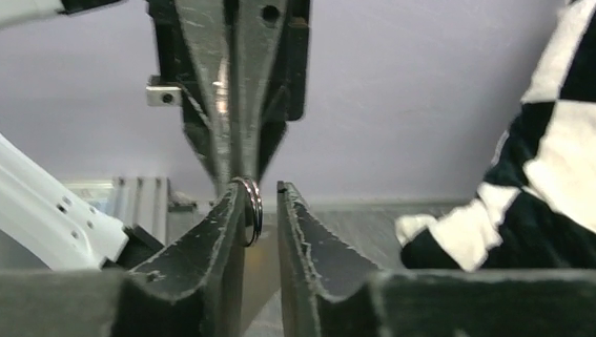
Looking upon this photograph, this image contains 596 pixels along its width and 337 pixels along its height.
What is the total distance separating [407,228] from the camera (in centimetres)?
71.0

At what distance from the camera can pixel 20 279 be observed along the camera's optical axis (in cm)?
3.3

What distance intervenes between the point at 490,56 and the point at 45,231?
0.697 m

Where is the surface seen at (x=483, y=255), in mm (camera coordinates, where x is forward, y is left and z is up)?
(559, -217, -102)

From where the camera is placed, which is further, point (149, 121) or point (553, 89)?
point (149, 121)

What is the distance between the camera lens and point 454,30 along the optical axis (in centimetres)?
71.8

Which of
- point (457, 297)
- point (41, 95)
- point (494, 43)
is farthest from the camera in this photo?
point (494, 43)

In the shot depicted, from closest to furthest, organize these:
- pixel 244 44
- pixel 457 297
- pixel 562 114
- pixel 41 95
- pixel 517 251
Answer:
pixel 457 297 → pixel 244 44 → pixel 517 251 → pixel 562 114 → pixel 41 95

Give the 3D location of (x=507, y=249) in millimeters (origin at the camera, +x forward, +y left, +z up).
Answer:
(540, -237, -91)

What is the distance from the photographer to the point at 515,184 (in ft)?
1.933

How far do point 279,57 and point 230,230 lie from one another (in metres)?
0.117

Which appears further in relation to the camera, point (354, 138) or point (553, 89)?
point (354, 138)

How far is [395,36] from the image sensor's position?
0.702 metres

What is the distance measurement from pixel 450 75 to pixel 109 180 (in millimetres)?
591

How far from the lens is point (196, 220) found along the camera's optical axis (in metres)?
0.701

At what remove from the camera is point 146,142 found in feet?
2.345

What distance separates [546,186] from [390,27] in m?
0.310

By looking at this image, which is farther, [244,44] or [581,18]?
[581,18]

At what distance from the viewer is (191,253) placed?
88mm

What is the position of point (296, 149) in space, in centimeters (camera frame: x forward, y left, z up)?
(78.5, 0.3, 3.4)

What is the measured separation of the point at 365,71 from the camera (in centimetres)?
72.6

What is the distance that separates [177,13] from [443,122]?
27.71 inches
